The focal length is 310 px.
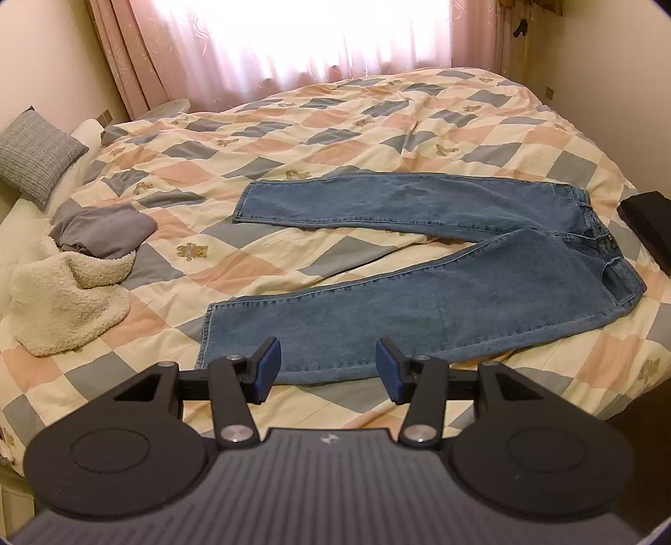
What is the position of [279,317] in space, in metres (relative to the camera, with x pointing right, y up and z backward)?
(-0.089, -0.092, -0.539)

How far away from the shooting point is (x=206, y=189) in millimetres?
809

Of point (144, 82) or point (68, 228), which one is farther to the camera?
point (144, 82)

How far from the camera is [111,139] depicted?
3.289 feet

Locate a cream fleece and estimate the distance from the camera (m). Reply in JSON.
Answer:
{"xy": [67, 305], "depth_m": 0.454}

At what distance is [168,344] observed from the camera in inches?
20.02

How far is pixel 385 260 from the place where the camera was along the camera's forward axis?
0.60 meters

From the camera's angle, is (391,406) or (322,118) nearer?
(391,406)

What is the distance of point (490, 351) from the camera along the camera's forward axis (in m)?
0.43

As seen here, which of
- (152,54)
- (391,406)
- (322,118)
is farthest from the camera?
(152,54)

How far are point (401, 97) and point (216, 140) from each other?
0.71m

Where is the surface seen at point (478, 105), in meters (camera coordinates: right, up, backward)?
(0.579, 0.626, -0.994)

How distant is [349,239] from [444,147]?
0.45 metres

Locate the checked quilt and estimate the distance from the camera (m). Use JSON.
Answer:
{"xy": [335, 125], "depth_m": 0.979}

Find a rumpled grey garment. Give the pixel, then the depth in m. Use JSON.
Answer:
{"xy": [105, 228], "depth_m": 0.600}

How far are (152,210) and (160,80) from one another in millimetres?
1398

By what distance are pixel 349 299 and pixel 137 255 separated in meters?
0.49

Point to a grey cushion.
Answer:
(35, 154)

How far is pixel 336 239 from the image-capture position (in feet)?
2.15

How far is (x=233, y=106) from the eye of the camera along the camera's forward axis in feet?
5.73

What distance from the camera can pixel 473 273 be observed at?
525 mm
